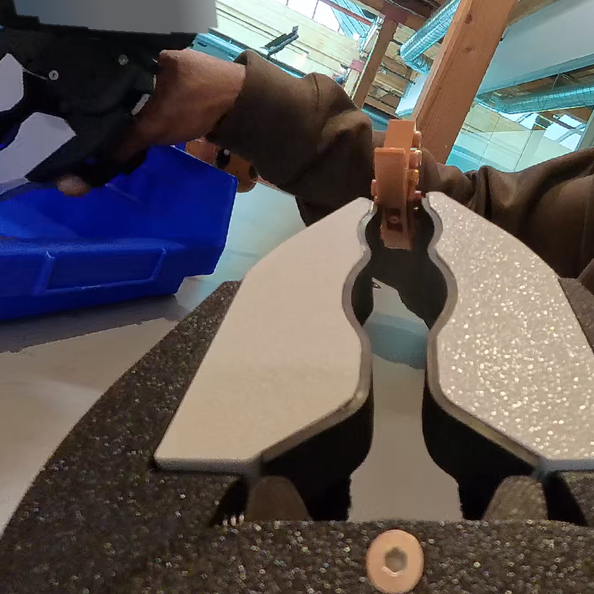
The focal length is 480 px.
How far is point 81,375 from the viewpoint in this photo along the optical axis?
0.897ft

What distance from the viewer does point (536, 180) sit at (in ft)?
1.299

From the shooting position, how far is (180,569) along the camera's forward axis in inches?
2.24

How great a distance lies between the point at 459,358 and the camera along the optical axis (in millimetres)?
76

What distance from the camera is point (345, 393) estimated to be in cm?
7.5

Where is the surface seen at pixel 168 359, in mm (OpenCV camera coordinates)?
(-19, 9, 86)

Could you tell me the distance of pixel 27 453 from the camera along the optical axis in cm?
21.8

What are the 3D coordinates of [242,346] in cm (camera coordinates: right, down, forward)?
(-0.8, 0.8, 8.6)

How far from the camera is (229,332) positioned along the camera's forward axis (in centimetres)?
8.9

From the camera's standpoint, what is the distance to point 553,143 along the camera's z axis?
11.548ft

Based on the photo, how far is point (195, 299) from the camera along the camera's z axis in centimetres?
41.1
